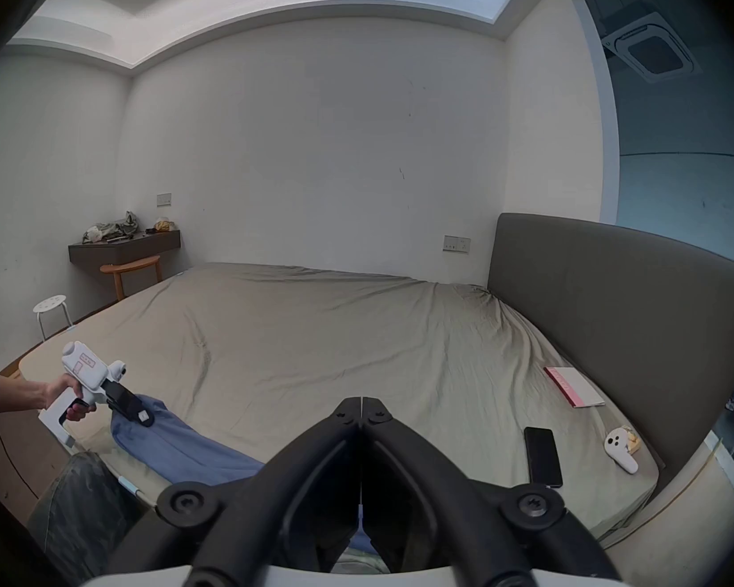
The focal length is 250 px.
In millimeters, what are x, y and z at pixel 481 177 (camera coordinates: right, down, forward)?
(711, -715, 1358)

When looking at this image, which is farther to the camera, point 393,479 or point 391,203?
point 391,203

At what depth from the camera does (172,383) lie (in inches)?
18.99

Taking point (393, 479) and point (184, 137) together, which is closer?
point (393, 479)

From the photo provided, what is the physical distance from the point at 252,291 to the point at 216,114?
1373mm

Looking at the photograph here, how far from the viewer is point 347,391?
1.861ft

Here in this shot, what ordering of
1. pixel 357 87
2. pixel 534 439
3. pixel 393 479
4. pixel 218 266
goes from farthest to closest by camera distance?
pixel 218 266
pixel 357 87
pixel 534 439
pixel 393 479

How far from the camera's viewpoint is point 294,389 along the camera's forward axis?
0.553m

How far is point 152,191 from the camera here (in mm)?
1457

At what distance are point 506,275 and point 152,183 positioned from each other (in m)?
2.659

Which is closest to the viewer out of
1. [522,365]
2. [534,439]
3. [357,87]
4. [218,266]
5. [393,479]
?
[393,479]

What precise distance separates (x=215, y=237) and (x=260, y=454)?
164.0 cm

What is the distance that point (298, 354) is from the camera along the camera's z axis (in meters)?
0.695

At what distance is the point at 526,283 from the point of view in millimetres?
1060

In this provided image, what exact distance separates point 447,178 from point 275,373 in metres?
1.392

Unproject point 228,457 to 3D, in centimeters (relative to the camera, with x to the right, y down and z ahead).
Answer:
(-24.1, 28.6, 33.6)

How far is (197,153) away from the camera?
4.510ft

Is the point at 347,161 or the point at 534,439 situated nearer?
the point at 534,439

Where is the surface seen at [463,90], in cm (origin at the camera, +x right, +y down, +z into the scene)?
(61.4, -128.2, 118.0)

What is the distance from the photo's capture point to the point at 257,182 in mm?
1438

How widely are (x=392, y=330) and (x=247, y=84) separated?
1854mm

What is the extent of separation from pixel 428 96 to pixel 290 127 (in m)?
0.888

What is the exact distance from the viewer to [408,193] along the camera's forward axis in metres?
1.424
